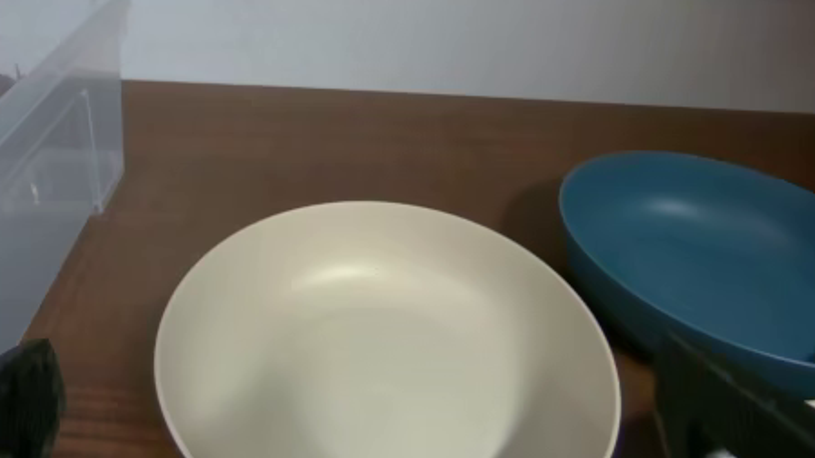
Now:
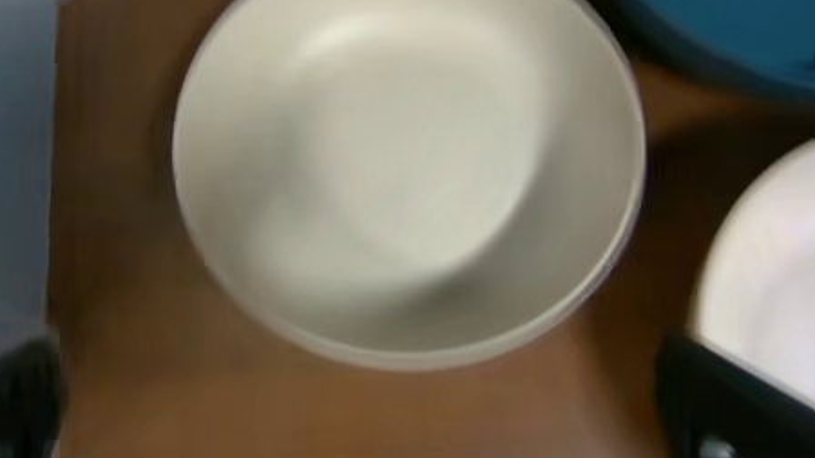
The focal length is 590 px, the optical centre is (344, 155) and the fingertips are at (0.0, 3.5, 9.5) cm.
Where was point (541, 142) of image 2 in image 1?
[520, 399]
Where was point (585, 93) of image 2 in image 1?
[564, 349]
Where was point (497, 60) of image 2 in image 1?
[476, 321]
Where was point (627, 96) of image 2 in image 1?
[605, 354]
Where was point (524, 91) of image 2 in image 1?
[503, 351]
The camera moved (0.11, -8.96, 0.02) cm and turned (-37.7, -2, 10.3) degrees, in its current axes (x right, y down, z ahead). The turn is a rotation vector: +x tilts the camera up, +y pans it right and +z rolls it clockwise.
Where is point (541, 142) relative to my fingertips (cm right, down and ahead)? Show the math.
In image 1: (520, 399)
Lens distortion: small
With the camera's turn undone = (520, 399) rotated by (37.7, 2, -10.3) degrees = (543, -40)
Parallax in y = -40 - 142 = -182 px
Pixels from centre = -40 - 155 = -195 px
Depth = (focal length * move down - pixels from centre * move ahead) / parallax = (590 * (-8.96) - (-195) * 0.02) / (-182) = (-5286.4 - (-3.9)) / (-182) = -5282.5 / (-182) = 29.0 cm
Right of the camera = (x - centre x) * depth / focal length = (541 - 344) * 29.0 / 590 = 9.7 cm
Down from the camera = (y - centre y) * depth / focal length = (142 - 155) * 29.0 / 590 = -0.6 cm
Offset = (right, down, depth) - fingertips = (9.7, -0.6, 29.0) - (0.0, 3.5, 9.5) = (9.7, -4.1, 19.5) cm
Between the fingers? no
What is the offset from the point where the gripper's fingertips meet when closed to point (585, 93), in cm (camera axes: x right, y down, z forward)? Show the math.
In image 1: (564, 349)
Lens distortion: small
With the camera's turn undone = (564, 349) rotated by (37.7, 2, -10.3) degrees = (591, -100)
Parallax in y = -100 - 93 = -193 px
Pixels from centre = -100 - 155 = -255 px
Depth = (focal length * move down - pixels from centre * move ahead) / parallax = (590 * (-8.96) - (-255) * 0.02) / (-193) = (-5286.4 - (-5.1)) / (-193) = -5281.3 / (-193) = 27.4 cm
Right of the camera = (x - centre x) * depth / focal length = (585 - 344) * 27.4 / 590 = 11.2 cm
Down from the camera = (y - centre y) * depth / focal length = (93 - 155) * 27.4 / 590 = -2.9 cm
Offset = (right, down, depth) - fingertips = (11.2, -2.9, 27.4) - (0.0, 3.5, 9.5) = (11.2, -6.4, 17.9) cm
Between the fingers? no
